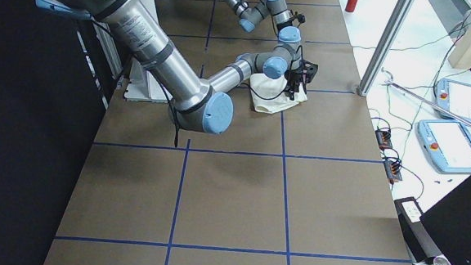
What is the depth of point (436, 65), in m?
1.731
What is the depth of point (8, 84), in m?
0.826
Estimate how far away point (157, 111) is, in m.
1.367
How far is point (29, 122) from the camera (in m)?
0.927
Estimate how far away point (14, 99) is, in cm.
85.2
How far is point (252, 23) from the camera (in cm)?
150.6
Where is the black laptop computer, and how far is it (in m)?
(458, 225), 0.876 m
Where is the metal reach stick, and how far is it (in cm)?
(431, 102), 153.0 cm
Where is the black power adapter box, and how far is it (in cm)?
(421, 245), 106.7 cm
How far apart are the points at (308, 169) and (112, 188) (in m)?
0.762
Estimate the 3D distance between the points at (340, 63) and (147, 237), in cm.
128.0
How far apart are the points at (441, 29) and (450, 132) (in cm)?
94.1
